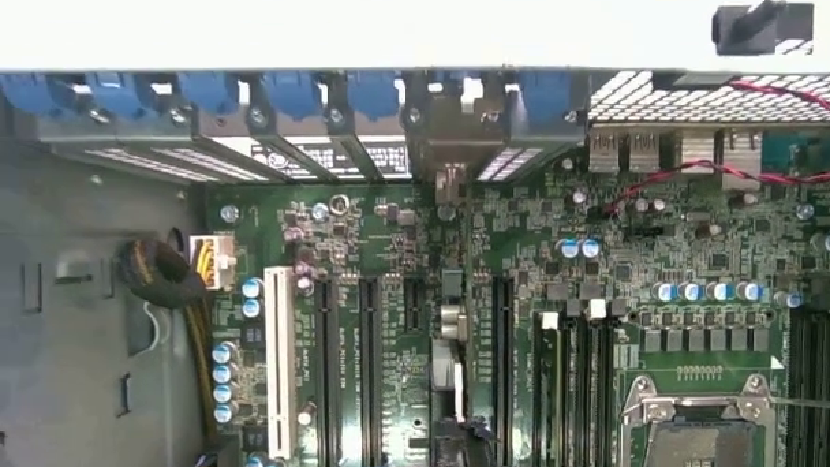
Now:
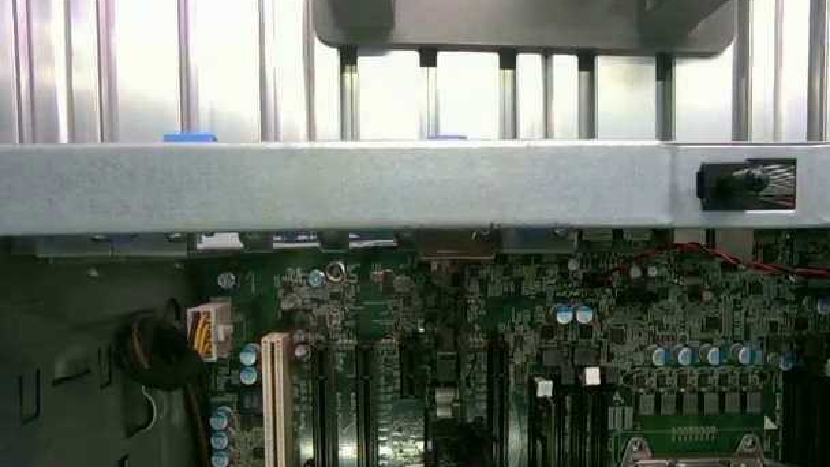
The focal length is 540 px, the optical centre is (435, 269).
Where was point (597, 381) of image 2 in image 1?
[602, 314]
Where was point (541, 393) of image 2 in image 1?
[546, 325]
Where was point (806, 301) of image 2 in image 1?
[813, 239]
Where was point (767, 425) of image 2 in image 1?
[774, 364]
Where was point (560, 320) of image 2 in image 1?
[565, 254]
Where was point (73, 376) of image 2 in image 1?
[75, 278]
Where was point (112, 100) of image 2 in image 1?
hidden
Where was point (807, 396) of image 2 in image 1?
[814, 334]
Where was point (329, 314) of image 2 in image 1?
[333, 248]
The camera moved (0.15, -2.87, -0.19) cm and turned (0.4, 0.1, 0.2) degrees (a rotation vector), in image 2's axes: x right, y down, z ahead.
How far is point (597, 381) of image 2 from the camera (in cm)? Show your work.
Match in image 1: (602, 314)
Lens distortion: small
Corrected for the turn = (602, 314) rotated by (-0.4, -0.1, -0.2) degrees = (601, 317)
Parallax in y = 317 - 381 = -64 px
Pixels from centre = 317 - 269 = 48 px
Depth = (focal length · move down - pixels from centre · move ahead) / parallax = (540 · (-2.87) - 48 · (-0.19)) / (-64) = (-1549.8 - (-9.12)) / (-64) = -1540.68 / (-64) = 24.1 cm
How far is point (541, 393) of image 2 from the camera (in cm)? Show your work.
Match in image 1: (546, 325)
Lens distortion: small
Corrected for the turn = (546, 325) rotated by (-0.4, -0.1, -0.2) degrees = (545, 328)
Parallax in y = 328 - 393 = -65 px
Pixels from centre = 328 - 269 = 59 px
Depth = (focal length · move down - pixels from centre · move ahead) / parallax = (540 · (-2.87) - 59 · (-0.19)) / (-65) = (-1549.8 - (-11.21)) / (-65) = -1538.59 / (-65) = 23.7 cm
